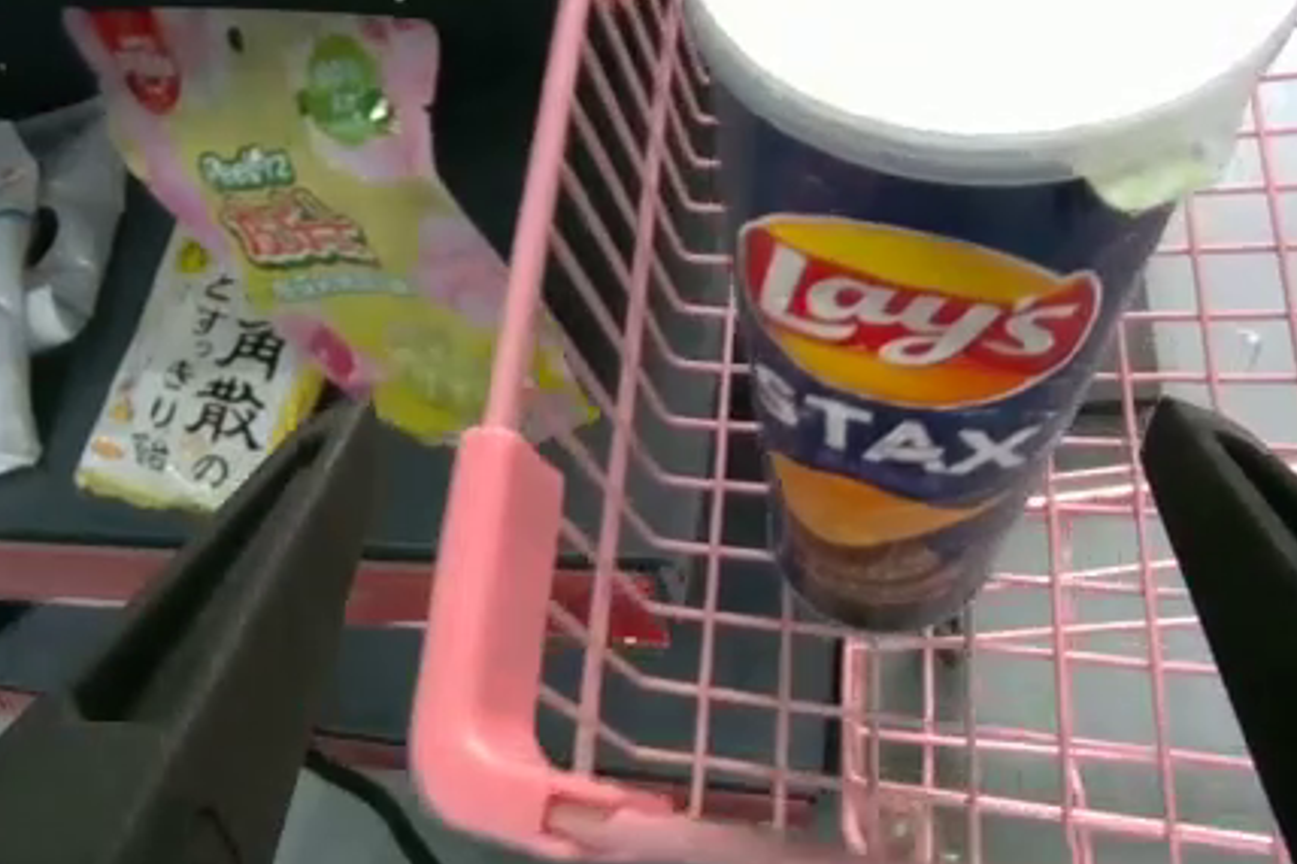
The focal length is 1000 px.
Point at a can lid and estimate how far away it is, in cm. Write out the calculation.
Pixel: (977, 53)
Endpoints: (704, 53), (1274, 53)
Apparent size = 1274 − 704 = 570 px
True size ≈ 5.8 cm
Distance from the camera = focal length × true size / apparent size = 1000 × 5.8 / 570 = 10.2 cm
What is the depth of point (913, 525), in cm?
20.2
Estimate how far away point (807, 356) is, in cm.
15.5
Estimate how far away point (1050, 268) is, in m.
0.120
